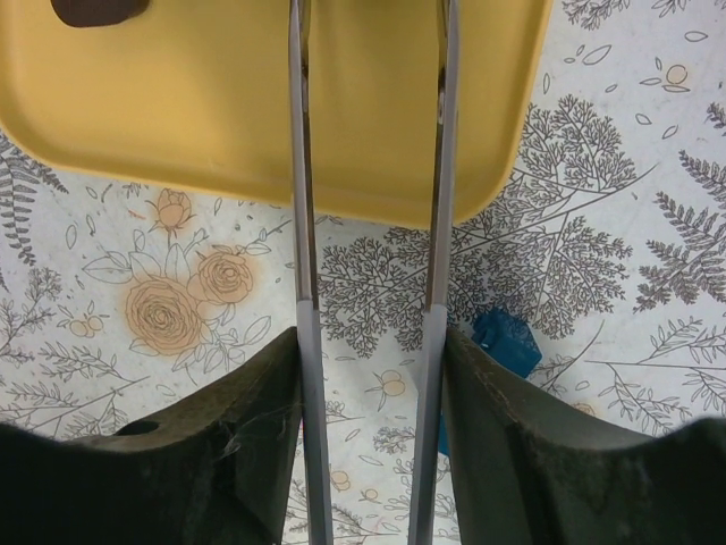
whether the spot at (x=555, y=353) is farther from the viewer than the spot at (x=496, y=484)
A) No
B) Yes
-> B
Estimate the distance that separates the spot at (x=464, y=343) and the spot at (x=408, y=190).
A) 40 cm
B) 10 cm
C) 20 cm
-> B
Estimate the camera's range to the spot at (x=408, y=190).
A) 151 cm
B) 41 cm
C) 21 cm
D) 78 cm
-> C
Find out if the spot at (x=26, y=265) is farther than 20 cm from the camera
A) Yes
B) No
-> A
What's the camera depth reading for the spot at (x=606, y=286)?
A) 22 cm
B) 13 cm
C) 8 cm
-> A
